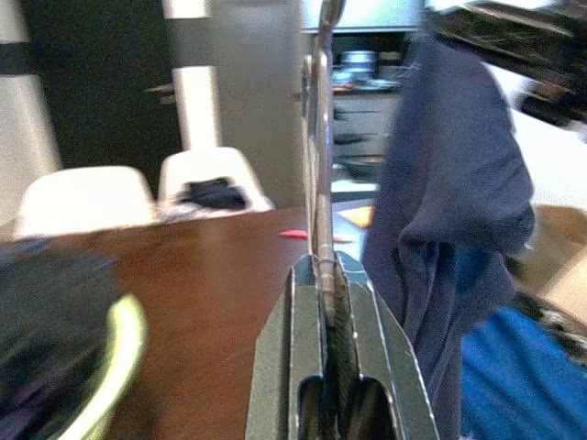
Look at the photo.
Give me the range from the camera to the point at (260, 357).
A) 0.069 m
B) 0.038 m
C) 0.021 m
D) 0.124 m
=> A)
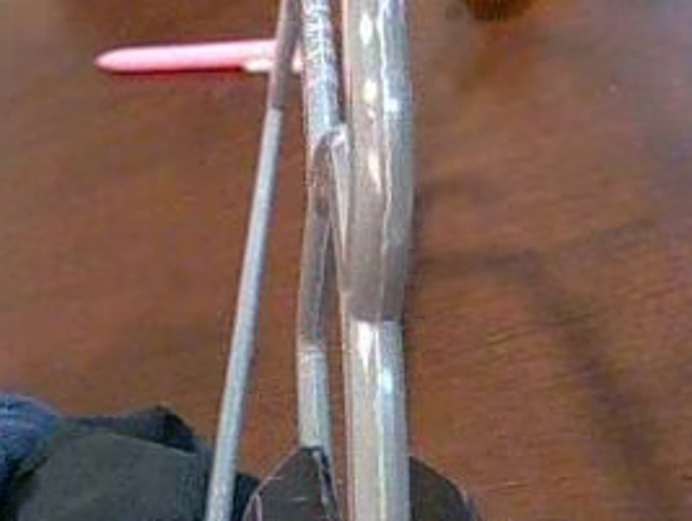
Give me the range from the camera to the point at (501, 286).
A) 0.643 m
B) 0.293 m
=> B)
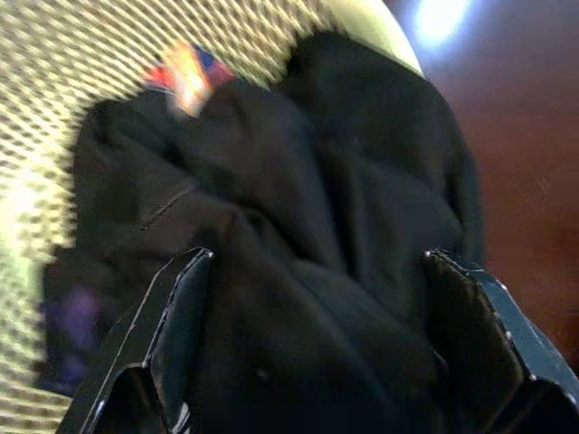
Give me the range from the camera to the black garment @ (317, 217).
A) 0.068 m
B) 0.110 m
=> B)
